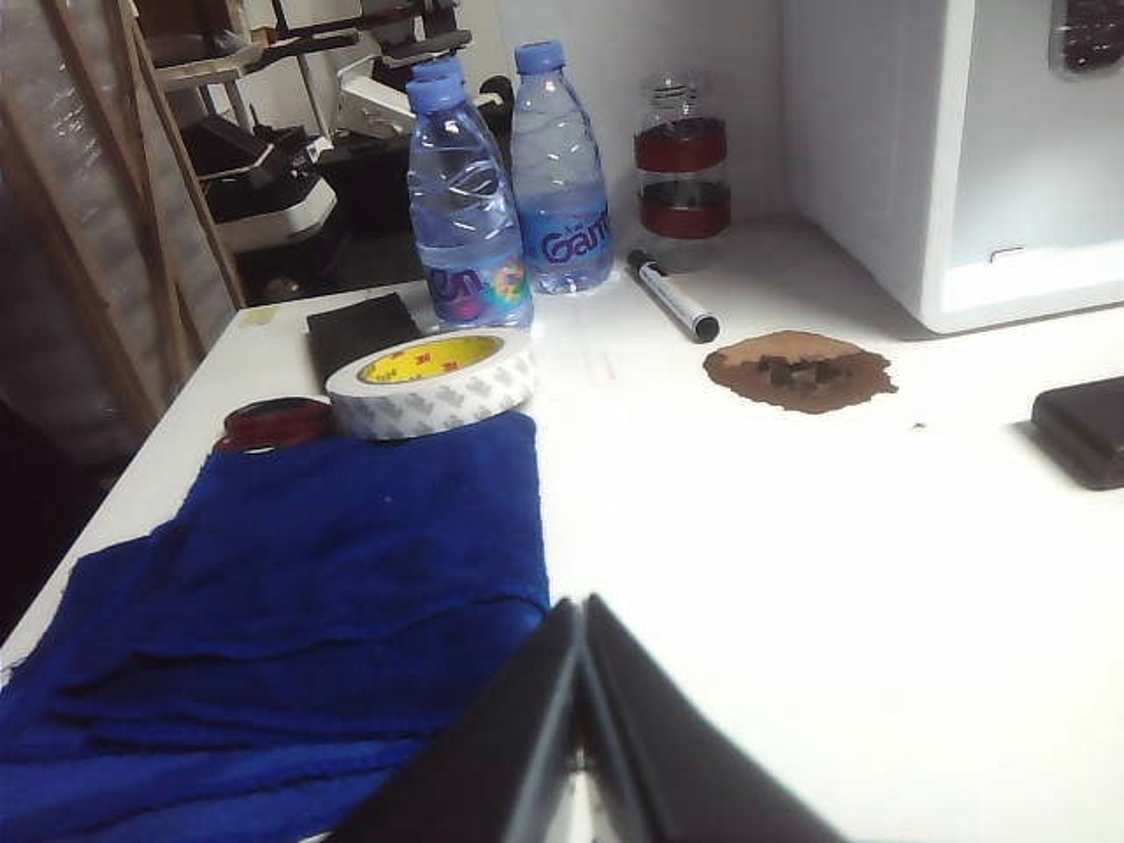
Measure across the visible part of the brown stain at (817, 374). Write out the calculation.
True size ≈ 10.8 cm
Opposite edges: (712, 353), (896, 390)
Size in pixels = √((896 - 712)² + (390 - 353)²) = 188 px
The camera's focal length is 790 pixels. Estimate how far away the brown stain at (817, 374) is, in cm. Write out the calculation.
Distance = focal length × true size / size in pixels = 790 × 10.8 / 188 = 45.4 cm
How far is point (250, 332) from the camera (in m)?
0.64
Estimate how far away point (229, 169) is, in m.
2.50
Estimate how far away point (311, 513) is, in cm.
38.3
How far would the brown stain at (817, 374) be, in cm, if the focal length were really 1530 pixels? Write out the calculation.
Distance = focal length × true size / size in pixels = 1530 × 10.8 / 188 = 87.9 cm
